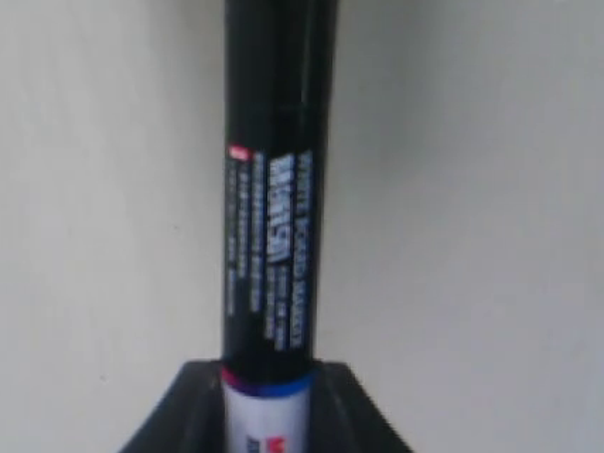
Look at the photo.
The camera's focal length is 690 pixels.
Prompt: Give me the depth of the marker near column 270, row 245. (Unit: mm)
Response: 89

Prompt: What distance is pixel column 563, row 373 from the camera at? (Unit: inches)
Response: 7.6

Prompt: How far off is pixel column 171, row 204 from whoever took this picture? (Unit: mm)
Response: 159

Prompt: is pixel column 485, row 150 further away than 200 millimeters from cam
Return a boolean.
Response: false

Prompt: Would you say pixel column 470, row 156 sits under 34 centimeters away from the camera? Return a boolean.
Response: true

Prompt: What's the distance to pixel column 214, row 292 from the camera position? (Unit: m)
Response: 0.173

